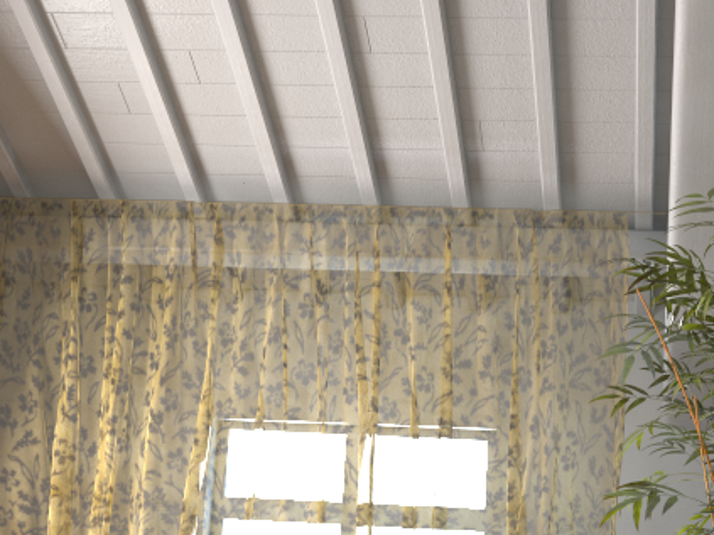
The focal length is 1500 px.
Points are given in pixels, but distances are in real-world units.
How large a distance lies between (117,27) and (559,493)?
7897 millimetres

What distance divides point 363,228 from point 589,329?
260 centimetres

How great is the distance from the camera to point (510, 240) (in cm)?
1413

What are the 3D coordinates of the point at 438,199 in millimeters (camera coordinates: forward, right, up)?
(7091, 385, 318)

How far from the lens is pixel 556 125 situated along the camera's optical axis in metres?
6.48

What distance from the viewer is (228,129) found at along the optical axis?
22.7 feet

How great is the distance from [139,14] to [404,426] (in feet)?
28.4

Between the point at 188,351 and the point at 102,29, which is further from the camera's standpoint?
the point at 188,351

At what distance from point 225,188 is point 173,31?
3.38ft

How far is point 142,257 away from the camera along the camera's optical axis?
16126 millimetres

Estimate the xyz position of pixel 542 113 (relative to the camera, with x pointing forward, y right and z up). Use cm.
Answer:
(641, 80, 66)

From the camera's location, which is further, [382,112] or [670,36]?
[382,112]

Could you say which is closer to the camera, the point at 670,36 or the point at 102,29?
the point at 670,36

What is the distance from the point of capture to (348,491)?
1426 centimetres

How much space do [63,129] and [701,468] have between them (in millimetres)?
3462

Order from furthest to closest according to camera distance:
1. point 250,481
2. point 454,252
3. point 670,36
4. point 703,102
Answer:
point 250,481 → point 454,252 → point 670,36 → point 703,102

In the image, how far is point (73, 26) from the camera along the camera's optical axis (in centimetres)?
652

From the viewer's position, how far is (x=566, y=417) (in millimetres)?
12770

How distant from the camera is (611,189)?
6.84 metres

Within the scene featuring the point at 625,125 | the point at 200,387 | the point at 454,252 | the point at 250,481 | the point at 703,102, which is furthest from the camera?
the point at 250,481

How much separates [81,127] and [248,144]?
744 millimetres

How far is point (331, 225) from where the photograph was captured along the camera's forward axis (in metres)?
15.2

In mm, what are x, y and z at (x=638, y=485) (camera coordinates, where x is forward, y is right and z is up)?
(5338, 1020, -790)
